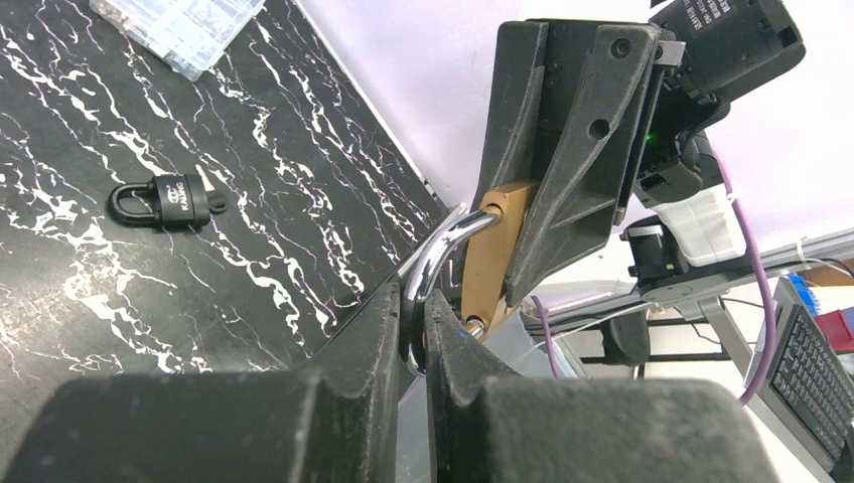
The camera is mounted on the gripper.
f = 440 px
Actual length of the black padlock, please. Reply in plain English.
116 mm, roughly.
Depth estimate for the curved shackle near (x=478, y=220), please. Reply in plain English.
167 mm, roughly.
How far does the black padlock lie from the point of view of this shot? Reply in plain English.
That's 453 mm.
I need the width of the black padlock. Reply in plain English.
My estimate is 55 mm.
